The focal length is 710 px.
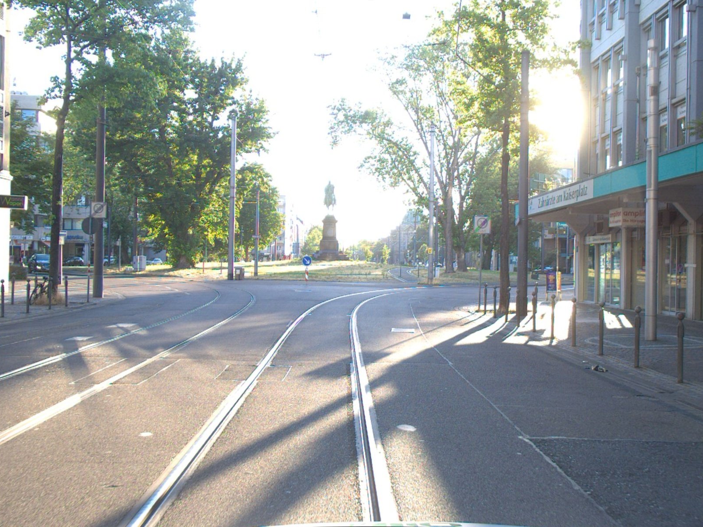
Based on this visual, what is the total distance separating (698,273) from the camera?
19149 mm

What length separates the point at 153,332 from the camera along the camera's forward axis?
14993mm

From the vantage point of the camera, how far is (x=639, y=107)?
23.4m

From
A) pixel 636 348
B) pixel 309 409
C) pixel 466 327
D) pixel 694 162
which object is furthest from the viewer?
pixel 466 327

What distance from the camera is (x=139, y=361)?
1075 cm

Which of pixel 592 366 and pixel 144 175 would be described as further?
pixel 144 175

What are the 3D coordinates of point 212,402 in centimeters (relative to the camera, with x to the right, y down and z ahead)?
(-151, 145, 780)

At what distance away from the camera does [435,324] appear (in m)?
18.3

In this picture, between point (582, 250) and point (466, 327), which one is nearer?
point (466, 327)

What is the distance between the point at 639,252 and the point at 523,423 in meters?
18.3

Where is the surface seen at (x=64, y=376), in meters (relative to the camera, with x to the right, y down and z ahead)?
(-3.71, 1.40, 9.29)

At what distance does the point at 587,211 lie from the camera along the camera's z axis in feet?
78.4

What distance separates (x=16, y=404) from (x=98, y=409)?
975 millimetres

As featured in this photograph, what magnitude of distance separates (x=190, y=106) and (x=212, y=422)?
190ft

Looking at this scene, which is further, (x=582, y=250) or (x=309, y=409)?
(x=582, y=250)

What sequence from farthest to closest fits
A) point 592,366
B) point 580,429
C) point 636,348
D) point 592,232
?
1. point 592,232
2. point 636,348
3. point 592,366
4. point 580,429

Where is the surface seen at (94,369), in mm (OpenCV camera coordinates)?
(-3581, 1401, 9968)

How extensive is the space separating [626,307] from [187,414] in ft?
65.5

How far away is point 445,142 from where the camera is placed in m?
71.4

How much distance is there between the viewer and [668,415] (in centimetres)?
751

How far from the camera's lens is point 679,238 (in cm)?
2060

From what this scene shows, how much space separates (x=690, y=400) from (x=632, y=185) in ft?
34.6

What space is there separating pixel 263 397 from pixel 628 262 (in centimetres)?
1853
